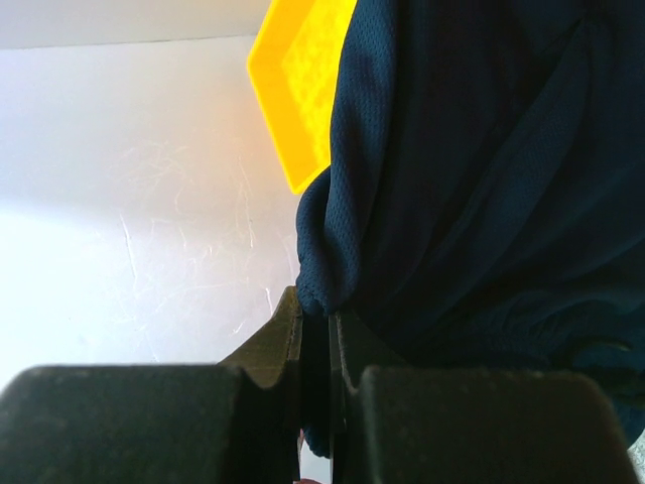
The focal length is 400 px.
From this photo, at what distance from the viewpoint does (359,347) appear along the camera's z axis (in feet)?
0.290

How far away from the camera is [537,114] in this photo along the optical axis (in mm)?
186

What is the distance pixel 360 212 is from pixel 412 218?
0.039m

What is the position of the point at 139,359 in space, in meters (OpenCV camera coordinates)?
(-0.272, 0.168, 0.584)

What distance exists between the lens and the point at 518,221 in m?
0.189

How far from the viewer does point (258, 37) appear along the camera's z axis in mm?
608

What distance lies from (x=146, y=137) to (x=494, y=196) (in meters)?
0.588

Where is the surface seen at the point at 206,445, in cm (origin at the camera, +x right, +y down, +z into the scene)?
(-1.1, 1.9, 3.7)

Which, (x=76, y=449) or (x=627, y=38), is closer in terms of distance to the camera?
(x=76, y=449)

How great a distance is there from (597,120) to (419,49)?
4.64 inches

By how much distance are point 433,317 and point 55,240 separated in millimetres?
568

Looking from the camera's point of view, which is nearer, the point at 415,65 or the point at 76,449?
the point at 76,449

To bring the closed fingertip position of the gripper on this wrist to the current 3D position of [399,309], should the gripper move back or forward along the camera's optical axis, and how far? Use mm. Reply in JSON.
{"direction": "forward", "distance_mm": 31}

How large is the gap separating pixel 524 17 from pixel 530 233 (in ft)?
0.337

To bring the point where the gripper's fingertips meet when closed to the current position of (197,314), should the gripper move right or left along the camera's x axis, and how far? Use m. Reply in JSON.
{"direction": "left", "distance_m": 0.198}

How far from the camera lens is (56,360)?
1.768 ft

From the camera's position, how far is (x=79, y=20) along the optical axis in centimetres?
55.4

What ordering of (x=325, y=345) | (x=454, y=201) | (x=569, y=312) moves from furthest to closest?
(x=569, y=312) > (x=454, y=201) > (x=325, y=345)

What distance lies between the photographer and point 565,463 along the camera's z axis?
0.029 m

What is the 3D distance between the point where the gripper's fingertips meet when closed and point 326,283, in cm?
2.9

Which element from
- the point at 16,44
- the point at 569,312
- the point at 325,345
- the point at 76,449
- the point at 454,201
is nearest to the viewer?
the point at 76,449

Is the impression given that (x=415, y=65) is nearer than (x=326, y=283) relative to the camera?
No

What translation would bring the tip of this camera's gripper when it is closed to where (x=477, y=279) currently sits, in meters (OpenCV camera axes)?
(0.075, -0.003, 0.040)

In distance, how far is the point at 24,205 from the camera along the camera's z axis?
54.4 cm

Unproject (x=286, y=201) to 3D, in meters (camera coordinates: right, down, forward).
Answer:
(-0.066, -0.082, 0.722)

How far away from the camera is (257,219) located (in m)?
0.693

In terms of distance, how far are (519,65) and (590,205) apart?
0.083 metres
